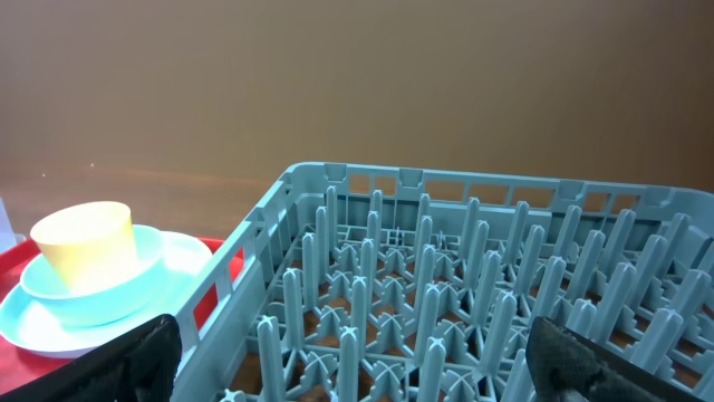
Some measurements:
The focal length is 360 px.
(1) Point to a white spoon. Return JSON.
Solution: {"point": null}
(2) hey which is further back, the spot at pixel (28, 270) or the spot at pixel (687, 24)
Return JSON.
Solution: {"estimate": "spot at pixel (687, 24)"}
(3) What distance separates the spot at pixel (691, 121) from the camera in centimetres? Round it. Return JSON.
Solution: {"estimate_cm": 52}
